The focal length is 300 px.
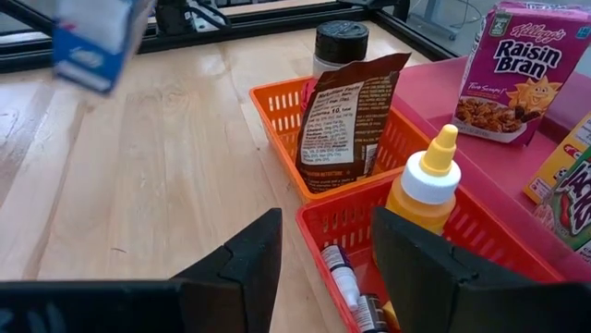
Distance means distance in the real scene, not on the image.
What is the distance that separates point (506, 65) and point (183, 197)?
31.2cm

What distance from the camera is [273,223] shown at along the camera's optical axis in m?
0.090

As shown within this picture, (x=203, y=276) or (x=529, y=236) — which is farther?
(x=529, y=236)

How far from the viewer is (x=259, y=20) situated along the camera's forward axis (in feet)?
1.774

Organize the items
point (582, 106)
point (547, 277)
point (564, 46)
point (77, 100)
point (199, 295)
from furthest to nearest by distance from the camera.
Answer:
point (77, 100) > point (582, 106) > point (564, 46) > point (547, 277) > point (199, 295)

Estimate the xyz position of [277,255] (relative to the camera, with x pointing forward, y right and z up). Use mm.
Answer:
(94, -6, -28)

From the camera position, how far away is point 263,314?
77 mm

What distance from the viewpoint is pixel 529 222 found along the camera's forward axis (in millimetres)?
165

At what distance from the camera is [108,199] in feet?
0.881

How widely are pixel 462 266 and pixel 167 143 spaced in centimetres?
31.8

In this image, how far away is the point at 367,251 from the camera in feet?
0.741

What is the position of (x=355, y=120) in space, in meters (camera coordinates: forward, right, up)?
(0.211, 0.041, 0.033)

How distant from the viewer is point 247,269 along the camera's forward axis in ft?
0.205

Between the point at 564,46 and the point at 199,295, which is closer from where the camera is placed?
the point at 199,295

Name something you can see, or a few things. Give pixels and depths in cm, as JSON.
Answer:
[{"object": "brown packet", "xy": [352, 111], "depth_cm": 20.6}, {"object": "black-capped jar", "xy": [339, 46], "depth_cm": 23.8}, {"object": "Raisin Bran box", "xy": [511, 65], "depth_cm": 26.1}, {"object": "yellow squeeze bottle", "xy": [423, 190], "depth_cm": 14.9}]

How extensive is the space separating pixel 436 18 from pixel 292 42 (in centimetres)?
303.1

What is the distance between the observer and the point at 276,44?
1.657 feet

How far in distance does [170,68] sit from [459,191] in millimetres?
426
